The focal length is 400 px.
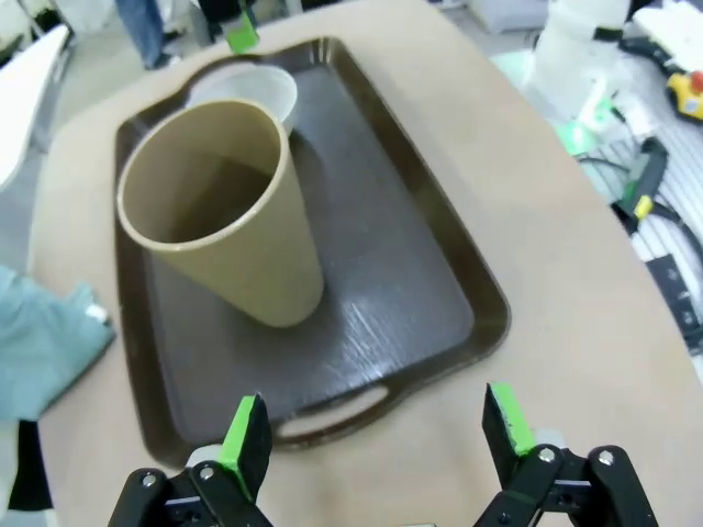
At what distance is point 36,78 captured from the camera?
2.107 ft

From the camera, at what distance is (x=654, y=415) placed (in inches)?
9.34

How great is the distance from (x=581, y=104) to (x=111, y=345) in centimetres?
67.9

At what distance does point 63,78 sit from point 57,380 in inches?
110.68

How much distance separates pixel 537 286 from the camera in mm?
299

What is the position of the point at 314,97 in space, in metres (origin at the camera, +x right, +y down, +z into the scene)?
(-0.041, -0.194, 0.419)

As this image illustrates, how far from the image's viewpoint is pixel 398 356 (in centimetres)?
28.6

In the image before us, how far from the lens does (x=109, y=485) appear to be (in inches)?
10.34

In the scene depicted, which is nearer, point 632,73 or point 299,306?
point 299,306

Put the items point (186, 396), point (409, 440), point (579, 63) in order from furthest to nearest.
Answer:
point (579, 63) > point (186, 396) > point (409, 440)

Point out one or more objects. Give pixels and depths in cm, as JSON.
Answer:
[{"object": "brown cup", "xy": [220, 209], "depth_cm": 23.9}]

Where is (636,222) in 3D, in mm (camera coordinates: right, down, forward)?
(370, -62, 423)

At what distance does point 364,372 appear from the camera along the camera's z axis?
0.28m

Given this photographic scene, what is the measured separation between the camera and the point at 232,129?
0.20 metres

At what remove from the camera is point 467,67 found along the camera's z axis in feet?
1.38

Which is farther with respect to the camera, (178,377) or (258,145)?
(178,377)

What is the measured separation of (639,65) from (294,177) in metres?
0.85

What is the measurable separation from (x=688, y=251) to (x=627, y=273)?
0.29 m
